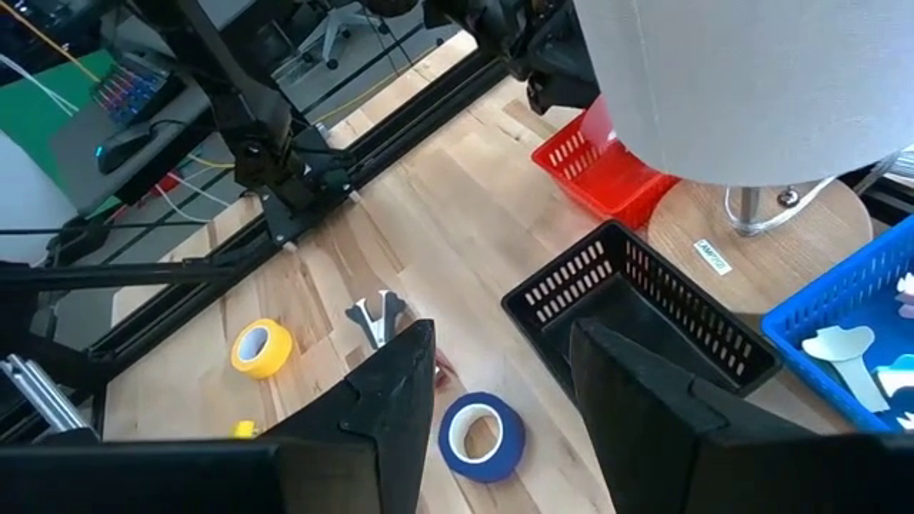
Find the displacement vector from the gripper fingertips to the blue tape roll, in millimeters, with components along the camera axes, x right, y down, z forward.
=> [7, 129, 214]
